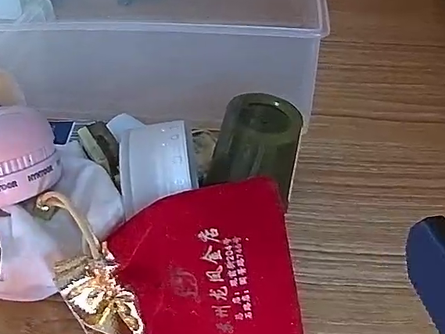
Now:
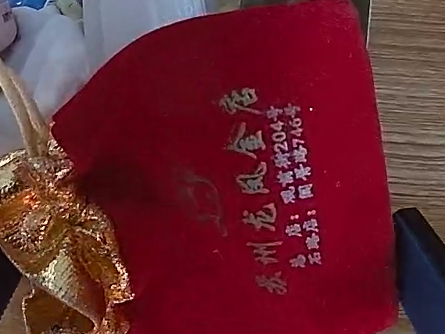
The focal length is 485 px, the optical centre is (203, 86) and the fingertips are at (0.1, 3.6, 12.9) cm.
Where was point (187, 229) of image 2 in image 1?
[178, 300]
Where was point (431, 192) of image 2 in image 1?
[329, 283]
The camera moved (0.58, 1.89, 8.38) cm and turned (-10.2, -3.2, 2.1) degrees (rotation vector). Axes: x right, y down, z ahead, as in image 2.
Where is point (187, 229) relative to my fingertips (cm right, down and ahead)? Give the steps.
Same point in image 1: (178, 300)
Lens distortion: too large to triangulate
Depth by eye ≈ 9.3 cm
Right of the camera = (x - centre x) * depth / focal length = (187 - 203) * 9.3 / 485 = -0.3 cm
Down from the camera = (y - centre y) * depth / focal length = (229 - 86) * 9.3 / 485 = 2.7 cm
From the fingertips = (right, down, depth) - fingertips = (-0.3, 2.7, 9.3) - (0.1, 3.6, 12.9) = (-0.4, -0.9, -3.6) cm
Would the fingertips close on that exact spot? maybe
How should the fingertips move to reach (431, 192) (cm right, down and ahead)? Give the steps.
Same point in image 1: (329, 283)
Lens distortion: large, but it mostly cancels out here
With the camera's turn undone = (329, 283) rotated by (10.2, 3.2, -2.1) degrees = (356, 186)
Shift in x = 356 - 431 = -75 px
Pixels from centre = 356 - 203 = 153 px
Depth = (focal length * move right - pixels from centre * move ahead) / shift = (485 * 0.58 - 153 * 8.38) / (-75) = (281.3 - 1282.14) / (-75) = -1000.84 / (-75) = 13.3 cm
Right of the camera ≈ 6.9 cm
Down from the camera ≈ 3.2 cm
From the fingertips = (right, down, depth) - fingertips = (6.9, 3.2, 13.3) - (0.1, 3.6, 12.9) = (6.8, -0.4, 0.4) cm
Would the fingertips close on that exact spot? no
